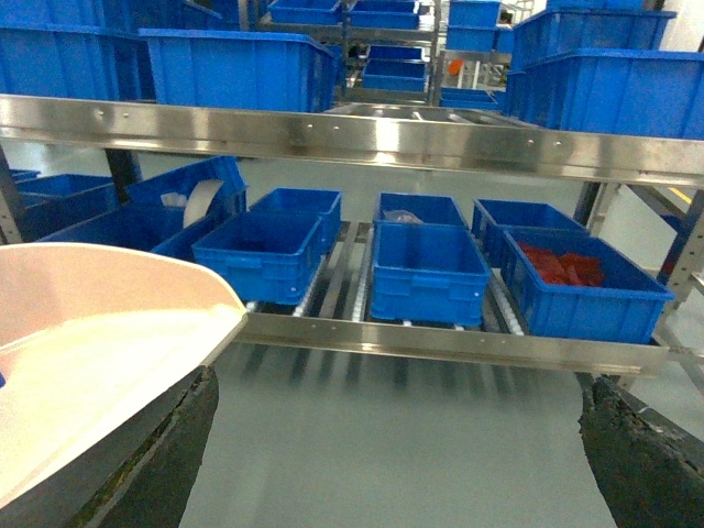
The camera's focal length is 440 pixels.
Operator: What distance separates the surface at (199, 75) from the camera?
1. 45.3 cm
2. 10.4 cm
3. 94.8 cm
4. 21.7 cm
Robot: 3. 94.8 cm
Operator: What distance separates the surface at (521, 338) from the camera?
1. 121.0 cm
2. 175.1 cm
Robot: 1. 121.0 cm
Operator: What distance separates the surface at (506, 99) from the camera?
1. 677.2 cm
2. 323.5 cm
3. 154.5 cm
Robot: 3. 154.5 cm
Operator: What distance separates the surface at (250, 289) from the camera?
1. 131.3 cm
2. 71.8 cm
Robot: 1. 131.3 cm
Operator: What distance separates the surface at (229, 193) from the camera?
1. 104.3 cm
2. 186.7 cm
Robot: 2. 186.7 cm
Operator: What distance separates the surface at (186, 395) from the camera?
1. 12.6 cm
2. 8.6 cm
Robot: 2. 8.6 cm
